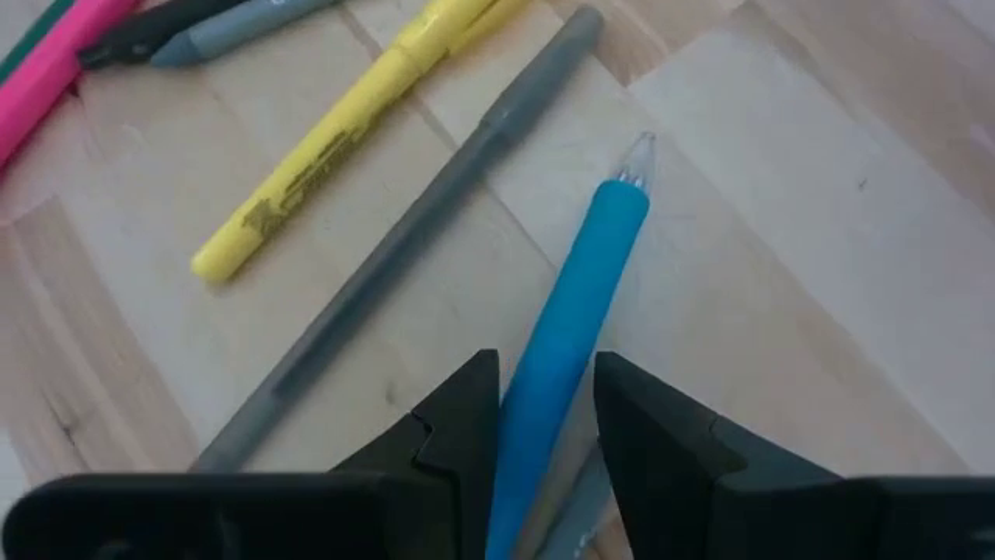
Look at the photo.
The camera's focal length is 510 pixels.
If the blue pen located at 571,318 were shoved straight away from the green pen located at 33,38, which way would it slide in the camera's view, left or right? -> right
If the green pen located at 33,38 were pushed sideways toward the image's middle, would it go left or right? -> right
